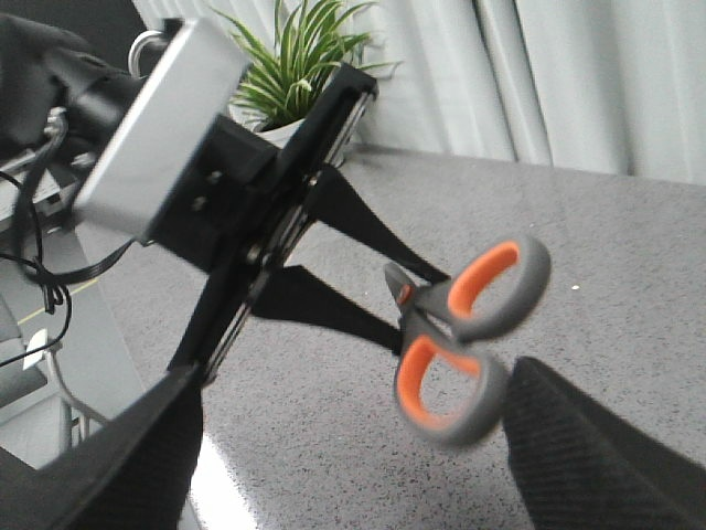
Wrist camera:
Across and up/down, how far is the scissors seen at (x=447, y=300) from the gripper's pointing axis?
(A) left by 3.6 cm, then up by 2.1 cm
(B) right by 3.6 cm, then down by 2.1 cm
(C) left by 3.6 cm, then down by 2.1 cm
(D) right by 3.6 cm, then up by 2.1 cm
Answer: B
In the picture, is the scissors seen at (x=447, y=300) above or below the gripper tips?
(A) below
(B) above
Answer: B
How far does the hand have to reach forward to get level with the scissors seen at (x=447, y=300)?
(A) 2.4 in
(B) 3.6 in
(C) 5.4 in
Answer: B
